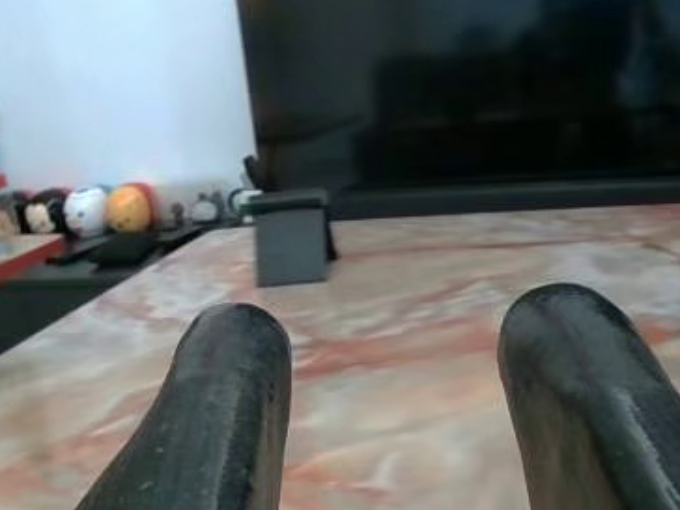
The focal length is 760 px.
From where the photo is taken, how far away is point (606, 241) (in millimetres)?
680

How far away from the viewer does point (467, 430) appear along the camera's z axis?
38.3 cm

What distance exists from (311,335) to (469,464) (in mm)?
212

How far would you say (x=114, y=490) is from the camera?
6.5cm

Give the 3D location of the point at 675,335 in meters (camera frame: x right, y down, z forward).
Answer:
(0.210, 0.050, 0.466)

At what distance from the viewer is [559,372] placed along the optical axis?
83mm

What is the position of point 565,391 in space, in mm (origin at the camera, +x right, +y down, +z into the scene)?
(24, 15, 80)

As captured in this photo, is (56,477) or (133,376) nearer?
(56,477)

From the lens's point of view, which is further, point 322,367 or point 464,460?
point 322,367

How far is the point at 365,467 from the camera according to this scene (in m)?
0.362

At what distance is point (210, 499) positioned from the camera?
0.062 m

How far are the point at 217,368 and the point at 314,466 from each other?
0.983 ft

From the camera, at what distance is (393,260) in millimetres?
703

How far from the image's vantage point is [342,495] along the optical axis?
1.119ft

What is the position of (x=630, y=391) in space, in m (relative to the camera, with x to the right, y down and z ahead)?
(0.029, 0.014, 0.074)

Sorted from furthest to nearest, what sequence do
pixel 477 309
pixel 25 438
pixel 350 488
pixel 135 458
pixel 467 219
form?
pixel 467 219 > pixel 477 309 > pixel 25 438 > pixel 350 488 > pixel 135 458

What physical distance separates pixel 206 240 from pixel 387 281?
31.1cm

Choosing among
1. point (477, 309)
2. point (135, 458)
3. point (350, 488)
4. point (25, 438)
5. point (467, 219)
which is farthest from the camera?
point (467, 219)

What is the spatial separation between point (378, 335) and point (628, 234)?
30.5 cm

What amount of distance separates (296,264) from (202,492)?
0.610 meters

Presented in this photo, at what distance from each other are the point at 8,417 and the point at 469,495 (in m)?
0.301

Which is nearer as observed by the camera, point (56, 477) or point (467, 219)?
point (56, 477)

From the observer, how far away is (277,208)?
681mm
